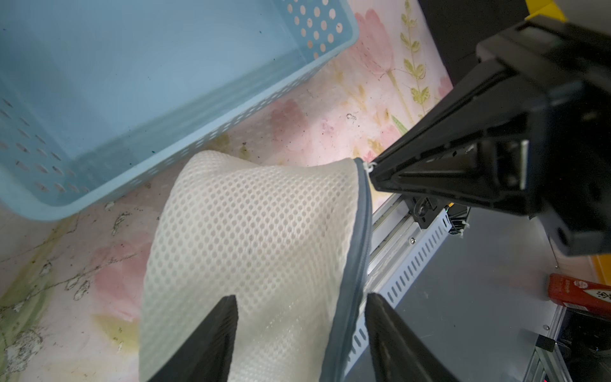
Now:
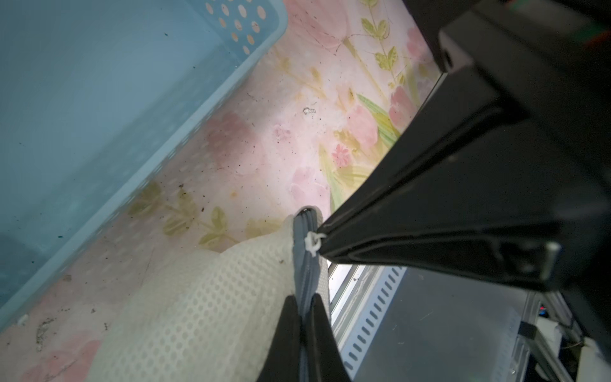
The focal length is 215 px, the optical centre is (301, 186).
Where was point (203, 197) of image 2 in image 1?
[258, 158]
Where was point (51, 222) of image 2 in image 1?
[150, 139]
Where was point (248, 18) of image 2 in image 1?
[326, 31]
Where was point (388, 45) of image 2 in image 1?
[423, 85]
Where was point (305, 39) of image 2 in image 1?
[357, 62]
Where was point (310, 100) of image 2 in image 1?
[353, 109]
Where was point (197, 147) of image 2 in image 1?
[262, 118]
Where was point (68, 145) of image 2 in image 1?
[177, 88]
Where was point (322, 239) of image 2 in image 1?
[374, 165]
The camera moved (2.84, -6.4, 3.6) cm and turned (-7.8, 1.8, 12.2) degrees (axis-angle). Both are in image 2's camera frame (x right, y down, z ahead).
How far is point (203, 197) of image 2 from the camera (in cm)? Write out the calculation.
Same point in image 1: (258, 158)
Lens distortion: small
Corrected for the turn = (258, 158) rotated by (7.8, -1.8, -12.2) degrees = (242, 138)
Shift in y = 138 - 197 = -59 px
Pixels from centre = 138 - 186 = -48 px
Depth = (focal length * move down - pixels from centre * move ahead) / shift = (215 * (-6.4) - (-48) * 3.6) / (-59) = (-1376 - (-172.8)) / (-59) = -1203.2 / (-59) = 20.4 cm
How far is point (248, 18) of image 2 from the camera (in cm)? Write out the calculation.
Same point in image 1: (326, 31)
Lens distortion: small, but non-square pixels can throw off triangulation
Depth by eye ≈ 19.0 cm
